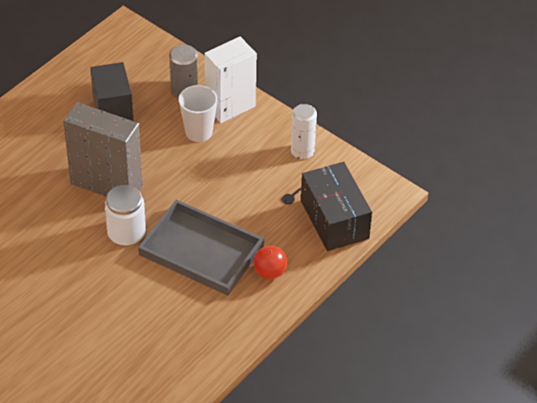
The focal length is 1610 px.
**Question:** Which one is closer up, the spot at (331, 130) or the spot at (188, 254)?
**Answer:** The spot at (188, 254)

**Question:** I need to know: is the box at pixel (232, 78) over 700 centimetres from the camera?
**Answer:** No

**Question:** Is the can at pixel (303, 131) out past 800 centimetres from the camera?
**Answer:** No

**Question:** Could you estimate how far the spot at (254, 239) is from the camera? Round it. Spell it out.
**Answer:** Three hundred fifty-two centimetres

**Question:** In three-dimensional space, how far apart are the spot at (92, 202) and the box at pixel (232, 78)? Round it. Spell it out.
**Answer:** Forty-three centimetres

**Question:** Find the distance between the spot at (92, 202) and the camera. Round it. Spell it out.
**Answer:** Three hundred sixty-one centimetres

**Question:** At what distance from the camera does the spot at (140, 238) appear? Round it. Spell it out.
**Answer:** Three hundred fifty-three centimetres

